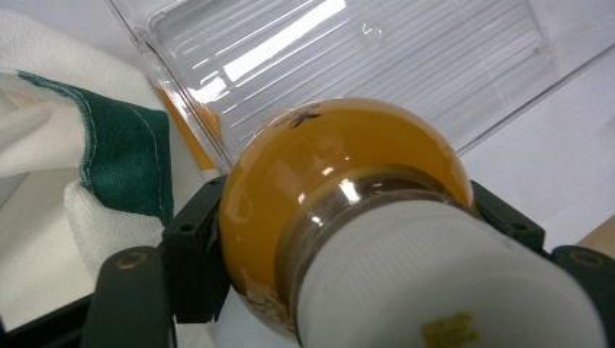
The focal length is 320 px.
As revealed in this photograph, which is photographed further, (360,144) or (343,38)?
(343,38)

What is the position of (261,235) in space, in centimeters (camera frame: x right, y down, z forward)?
(-1.2, 1.6, 8.1)

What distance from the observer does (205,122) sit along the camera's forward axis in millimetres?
197

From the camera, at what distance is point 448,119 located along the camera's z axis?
23.0cm

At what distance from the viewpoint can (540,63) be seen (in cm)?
24.1

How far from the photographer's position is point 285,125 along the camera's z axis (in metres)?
0.085

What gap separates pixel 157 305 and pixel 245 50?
0.173 m

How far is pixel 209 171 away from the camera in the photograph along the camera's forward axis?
190mm

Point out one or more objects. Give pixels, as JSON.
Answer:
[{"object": "orange glass light bulb", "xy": [341, 174]}]

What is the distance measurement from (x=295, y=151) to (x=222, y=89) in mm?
138

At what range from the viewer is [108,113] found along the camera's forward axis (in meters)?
0.093

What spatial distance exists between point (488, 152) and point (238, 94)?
7.45 inches

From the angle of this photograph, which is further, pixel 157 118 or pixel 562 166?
pixel 562 166

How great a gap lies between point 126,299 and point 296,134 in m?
0.053

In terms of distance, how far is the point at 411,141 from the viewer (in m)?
0.085

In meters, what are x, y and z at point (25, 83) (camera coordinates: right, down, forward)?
(-0.078, -0.025, 0.086)

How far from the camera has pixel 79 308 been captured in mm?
71

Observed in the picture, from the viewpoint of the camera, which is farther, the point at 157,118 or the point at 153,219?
the point at 157,118
